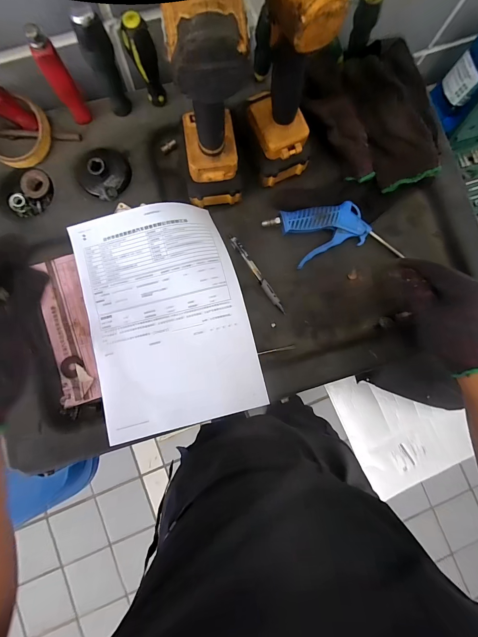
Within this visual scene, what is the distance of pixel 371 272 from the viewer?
0.450 metres

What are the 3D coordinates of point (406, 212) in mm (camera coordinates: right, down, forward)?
(261, -166, 464)

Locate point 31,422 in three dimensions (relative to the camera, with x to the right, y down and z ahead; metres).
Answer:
(-0.261, 0.130, 0.373)

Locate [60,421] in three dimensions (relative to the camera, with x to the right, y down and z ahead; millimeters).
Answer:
(-230, 132, 384)

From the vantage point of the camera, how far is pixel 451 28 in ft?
1.903

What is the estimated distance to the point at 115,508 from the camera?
1.254m

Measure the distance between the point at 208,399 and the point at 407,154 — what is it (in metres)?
0.432

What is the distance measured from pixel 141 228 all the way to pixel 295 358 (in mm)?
273

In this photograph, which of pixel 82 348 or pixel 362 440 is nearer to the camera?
pixel 82 348

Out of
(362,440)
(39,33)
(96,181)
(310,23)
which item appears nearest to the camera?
(310,23)

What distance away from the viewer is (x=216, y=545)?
26.1cm

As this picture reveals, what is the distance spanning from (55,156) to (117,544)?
1428 mm

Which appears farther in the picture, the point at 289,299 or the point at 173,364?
the point at 289,299

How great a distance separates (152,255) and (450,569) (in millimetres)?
1839

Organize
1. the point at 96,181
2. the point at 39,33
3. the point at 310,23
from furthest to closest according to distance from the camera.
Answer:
the point at 96,181 > the point at 39,33 > the point at 310,23

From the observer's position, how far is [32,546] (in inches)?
44.96

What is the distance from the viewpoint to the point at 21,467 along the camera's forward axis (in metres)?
0.372

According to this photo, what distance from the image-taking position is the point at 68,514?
1275 millimetres

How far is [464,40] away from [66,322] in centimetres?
90.7

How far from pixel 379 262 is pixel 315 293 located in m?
0.106

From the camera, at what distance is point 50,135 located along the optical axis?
39.2cm

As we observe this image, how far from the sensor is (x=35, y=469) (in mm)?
375

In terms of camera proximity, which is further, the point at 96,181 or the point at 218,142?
the point at 96,181
